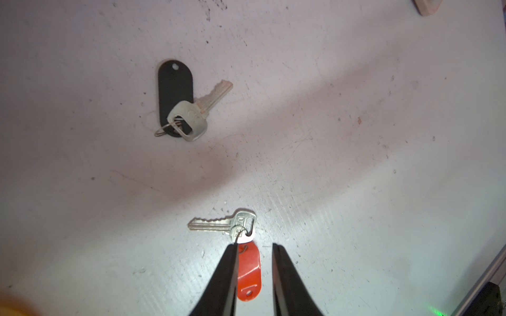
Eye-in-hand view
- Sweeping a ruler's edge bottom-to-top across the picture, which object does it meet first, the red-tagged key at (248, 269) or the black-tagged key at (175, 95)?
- the red-tagged key
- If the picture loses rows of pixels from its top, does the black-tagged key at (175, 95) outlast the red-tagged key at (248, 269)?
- no
